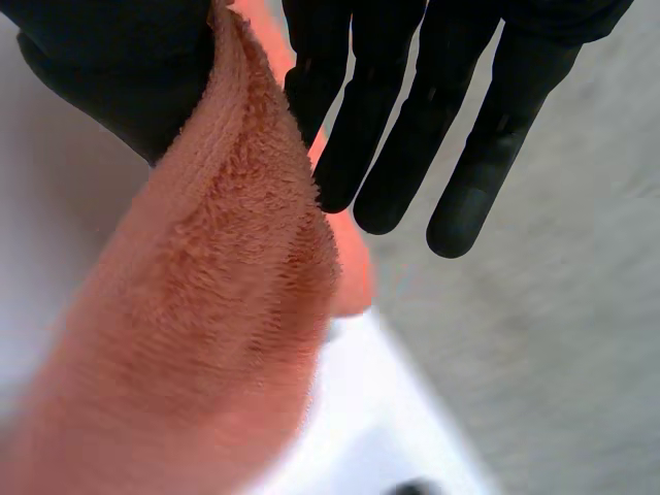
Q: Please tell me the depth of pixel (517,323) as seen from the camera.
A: Maybe 21.3 inches.
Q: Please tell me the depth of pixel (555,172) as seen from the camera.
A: Maybe 20.3 inches.
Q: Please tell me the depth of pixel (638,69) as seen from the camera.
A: Maybe 18.8 inches.
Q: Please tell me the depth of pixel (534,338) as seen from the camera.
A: Maybe 21.0 inches.
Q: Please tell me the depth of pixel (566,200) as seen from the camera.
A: Maybe 20.1 inches.
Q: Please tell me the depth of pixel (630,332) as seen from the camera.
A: Maybe 19.3 inches.
